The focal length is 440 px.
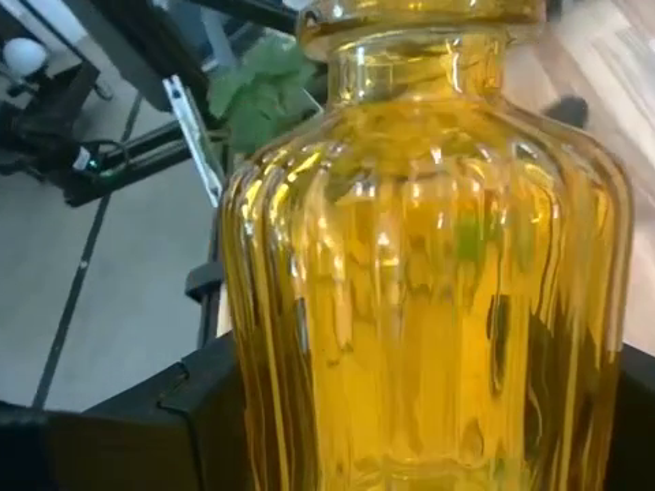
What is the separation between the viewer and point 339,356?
0.06 metres

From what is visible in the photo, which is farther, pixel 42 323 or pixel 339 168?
pixel 42 323

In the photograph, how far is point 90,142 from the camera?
677 millimetres

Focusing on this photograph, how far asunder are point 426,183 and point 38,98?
3587 mm

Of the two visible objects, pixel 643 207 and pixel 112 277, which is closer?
pixel 643 207

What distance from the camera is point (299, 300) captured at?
0.06 metres

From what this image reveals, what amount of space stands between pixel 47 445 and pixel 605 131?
423 mm

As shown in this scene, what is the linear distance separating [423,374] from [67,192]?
0.72m

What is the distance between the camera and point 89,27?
4.486 ft

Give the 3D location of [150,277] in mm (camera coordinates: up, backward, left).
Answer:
(-135, -1918, 733)

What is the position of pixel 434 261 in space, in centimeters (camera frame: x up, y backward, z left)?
(-0.2, -5.9, -1.5)

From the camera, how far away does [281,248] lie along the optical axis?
0.06 metres

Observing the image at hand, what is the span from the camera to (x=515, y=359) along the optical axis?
62mm

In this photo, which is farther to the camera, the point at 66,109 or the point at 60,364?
the point at 66,109

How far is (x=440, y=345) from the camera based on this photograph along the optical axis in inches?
2.42

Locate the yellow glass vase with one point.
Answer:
(426, 259)

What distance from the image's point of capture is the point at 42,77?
9.960 ft

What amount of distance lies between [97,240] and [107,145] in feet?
5.80
